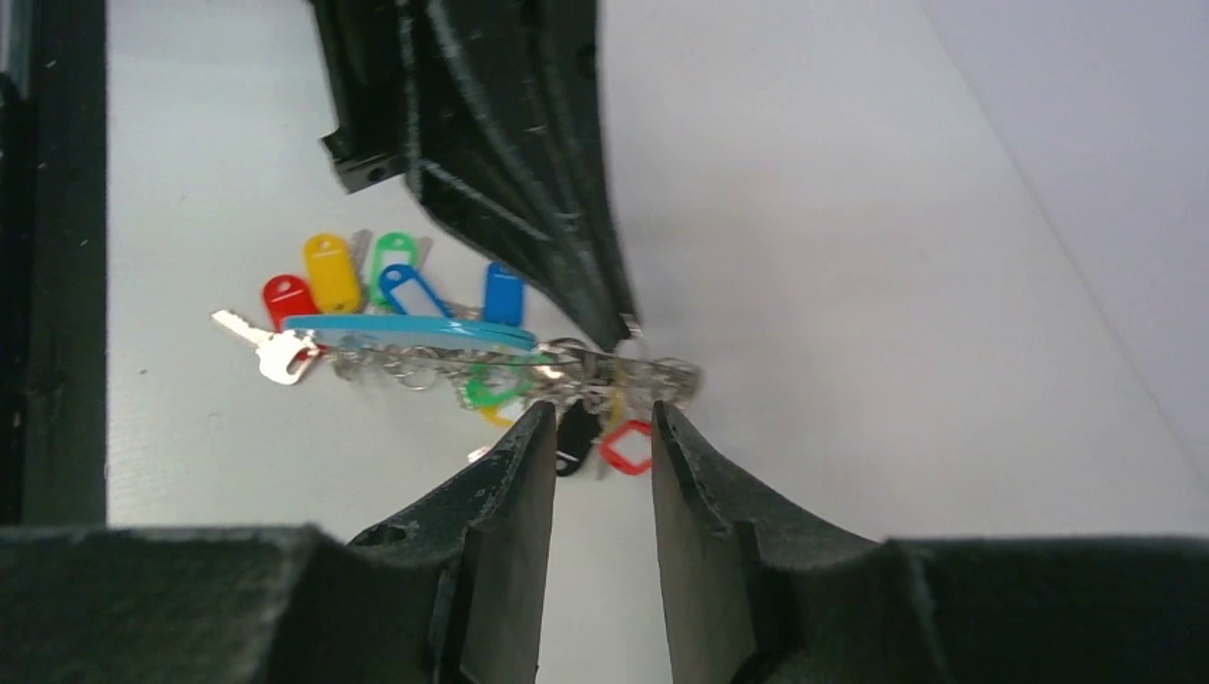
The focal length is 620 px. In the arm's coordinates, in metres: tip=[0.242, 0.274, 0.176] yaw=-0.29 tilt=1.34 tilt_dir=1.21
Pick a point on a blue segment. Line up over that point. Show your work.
Blue segment: at (496, 298)
Spot straight below the gripper: (502, 520)
Offset right in the image ≈ -0.012 m
Offset up in the image ≈ 0.121 m
Image right, in the arm's axes = (cos(yaw), sin(yaw)) = (cos(-0.29), sin(-0.29)) = (0.958, -0.286)
Image up, in the arm's axes = (-sin(yaw), cos(yaw)) = (0.286, 0.958)
Move = offset right × image right + offset up × image up = -0.012 × (0.958, -0.286) + 0.121 × (0.286, 0.958) = (0.023, 0.119) m
Target = tip + move = (0.242, 0.274) + (0.023, 0.119) = (0.265, 0.393) m
Distance to move = √(0.023² + 0.119²) = 0.121 m
Already lined up (within 0.02 m)? 0.121 ≥ 0.02, so no
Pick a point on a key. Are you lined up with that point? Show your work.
Key: at (278, 349)
Spot straight below the gripper: (502, 520)
Offset right in the image ≈ -0.114 m
Offset up in the image ≈ 0.074 m
Image right, in the arm's axes = (cos(yaw), sin(yaw)) = (cos(-0.29), sin(-0.29)) = (0.958, -0.286)
Image up, in the arm's axes = (-sin(yaw), cos(yaw)) = (0.286, 0.958)
Move = offset right × image right + offset up × image up = -0.114 × (0.958, -0.286) + 0.074 × (0.286, 0.958) = (-0.088, 0.103) m
Target = tip + move = (0.242, 0.274) + (-0.088, 0.103) = (0.154, 0.377) m
Distance to move = √((-0.088)² + 0.103²) = 0.135 m
Lined up (within 0.02 m)? 0.135 ≥ 0.02, so no
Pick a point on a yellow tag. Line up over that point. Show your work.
Yellow tag: at (325, 250)
Spot straight below the gripper: (502, 520)
Offset right in the image ≈ -0.103 m
Offset up in the image ≈ 0.133 m
Image right, in the arm's axes = (cos(yaw), sin(yaw)) = (cos(-0.29), sin(-0.29)) = (0.958, -0.286)
Image up, in the arm's axes = (-sin(yaw), cos(yaw)) = (0.286, 0.958)
Move = offset right × image right + offset up × image up = -0.103 × (0.958, -0.286) + 0.133 × (0.286, 0.958) = (-0.061, 0.157) m
Target = tip + move = (0.242, 0.274) + (-0.061, 0.157) = (0.181, 0.431) m
Distance to move = √((-0.061)² + 0.157²) = 0.168 m
Already lined up (within 0.02 m)? 0.168 ≥ 0.02, so no
